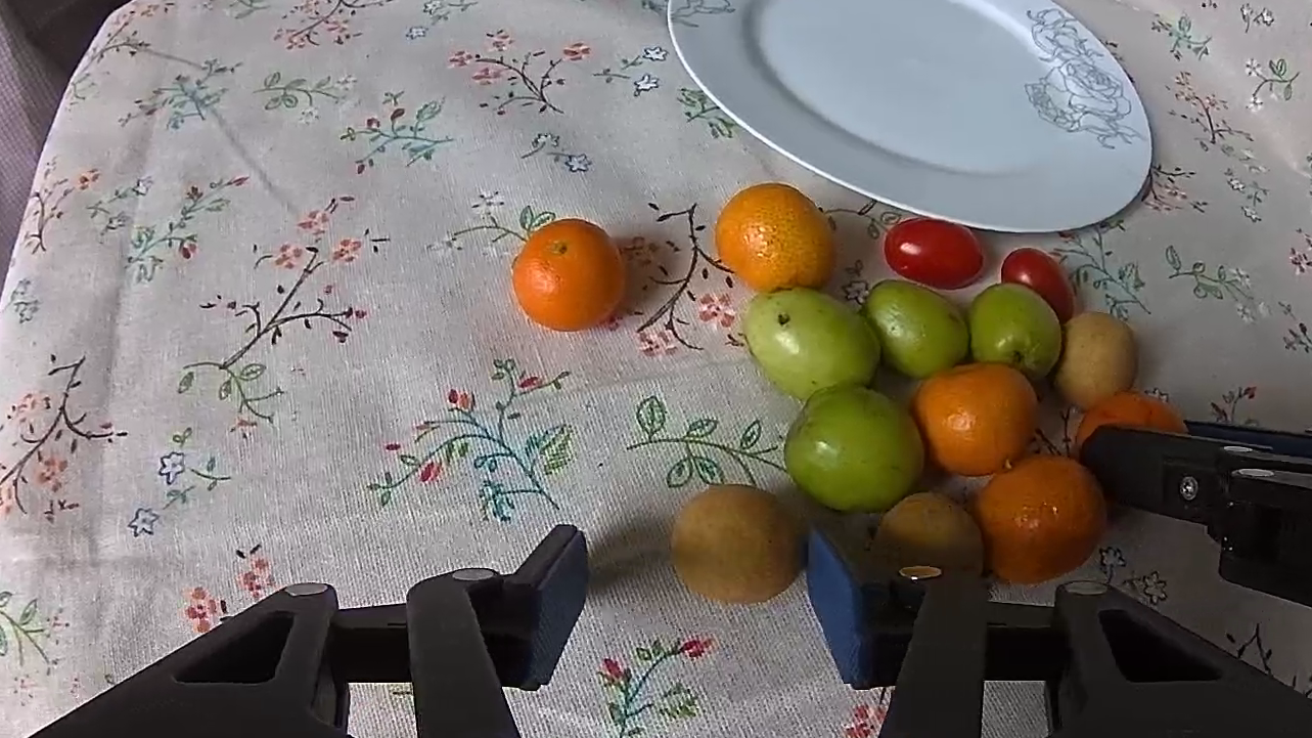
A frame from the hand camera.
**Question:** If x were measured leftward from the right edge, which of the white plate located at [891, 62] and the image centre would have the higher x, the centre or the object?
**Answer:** the centre

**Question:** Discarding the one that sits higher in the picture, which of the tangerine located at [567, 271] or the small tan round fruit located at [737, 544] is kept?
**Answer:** the small tan round fruit

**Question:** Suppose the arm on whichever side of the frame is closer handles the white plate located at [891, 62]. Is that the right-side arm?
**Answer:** yes

